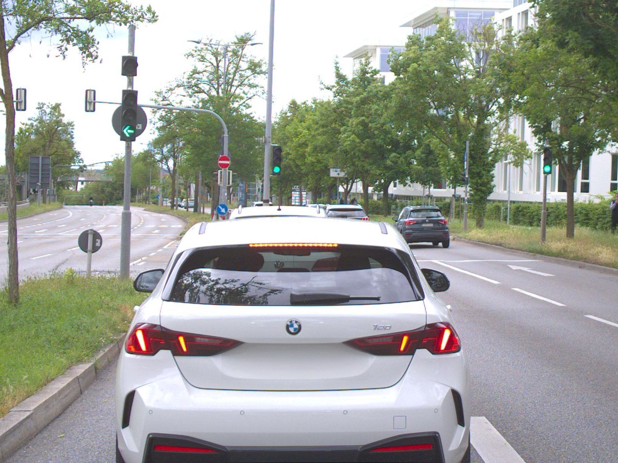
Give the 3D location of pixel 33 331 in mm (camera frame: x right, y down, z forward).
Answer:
(-2791, 1010, 13441)

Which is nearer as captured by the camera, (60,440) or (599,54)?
(60,440)

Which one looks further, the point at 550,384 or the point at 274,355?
the point at 550,384

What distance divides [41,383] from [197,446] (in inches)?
152

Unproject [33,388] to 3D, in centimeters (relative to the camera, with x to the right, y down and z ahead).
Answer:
(-201, 114, 971)

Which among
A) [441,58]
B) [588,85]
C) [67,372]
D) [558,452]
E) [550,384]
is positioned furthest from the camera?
[441,58]

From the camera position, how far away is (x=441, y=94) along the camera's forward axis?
205 feet

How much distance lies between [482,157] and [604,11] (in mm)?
31322

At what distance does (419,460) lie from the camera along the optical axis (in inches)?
243

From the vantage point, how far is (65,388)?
10165 mm

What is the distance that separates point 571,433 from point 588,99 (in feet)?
102

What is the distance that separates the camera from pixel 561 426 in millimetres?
9322

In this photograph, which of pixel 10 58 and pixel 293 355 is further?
pixel 10 58

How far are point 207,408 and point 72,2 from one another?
1030 cm

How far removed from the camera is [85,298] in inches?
693

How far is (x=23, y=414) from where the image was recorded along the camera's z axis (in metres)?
8.93

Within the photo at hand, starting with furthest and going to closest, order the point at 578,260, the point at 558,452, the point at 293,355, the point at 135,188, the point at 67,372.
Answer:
the point at 578,260 → the point at 135,188 → the point at 67,372 → the point at 558,452 → the point at 293,355

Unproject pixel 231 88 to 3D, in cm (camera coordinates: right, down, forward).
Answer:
(-385, -714, 6629)

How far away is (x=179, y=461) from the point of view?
6.17 meters

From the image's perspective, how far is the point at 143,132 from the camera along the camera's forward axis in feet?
72.8

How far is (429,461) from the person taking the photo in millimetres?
6190

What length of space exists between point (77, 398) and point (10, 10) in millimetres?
5058

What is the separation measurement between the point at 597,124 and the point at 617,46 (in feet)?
14.4
